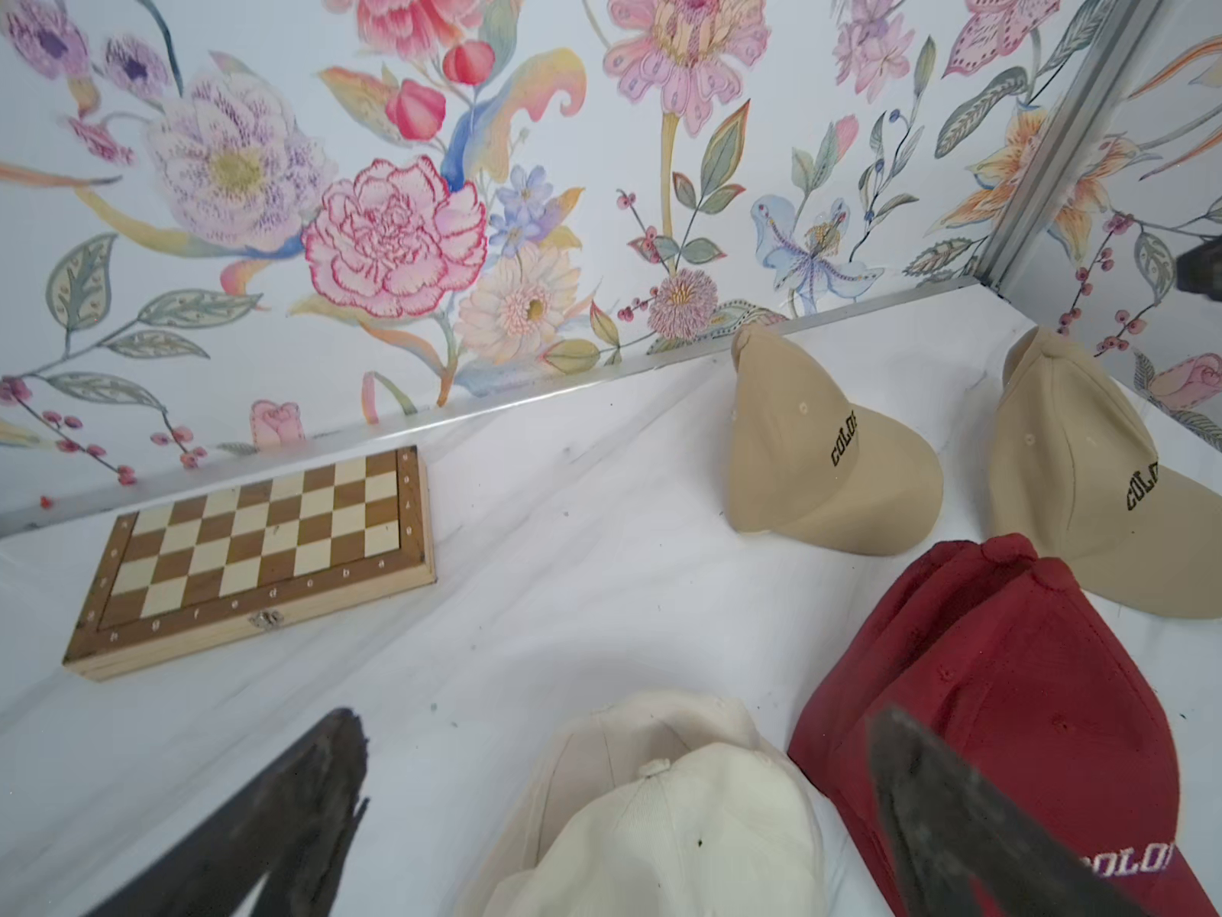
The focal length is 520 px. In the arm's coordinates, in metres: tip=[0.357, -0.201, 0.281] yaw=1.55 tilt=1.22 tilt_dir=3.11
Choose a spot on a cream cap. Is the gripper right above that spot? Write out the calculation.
Cream cap: pixel (674, 830)
Spot straight below the gripper: (616, 853)
Offset right in the picture: about 0.024 m
Offset up in the picture: about 0.007 m
Picture right, in the arm's axes = (cos(yaw), sin(yaw)) = (cos(1.55), sin(1.55)) = (0.021, 1.000)
Picture up, in the arm's axes = (-sin(yaw), cos(yaw)) = (-1.000, 0.021)
Move = offset right * picture right + offset up * picture up = 0.024 * (0.021, 1.000) + 0.007 * (-1.000, 0.021) = (-0.006, 0.024) m
Target = tip + move = (0.357, -0.201) + (-0.006, 0.024) = (0.351, -0.177) m
Length of the move = sqrt((-0.006)^2 + 0.024^2) = 0.025 m
Lined up (within 0.02 m)? 0.025 >= 0.02, so no
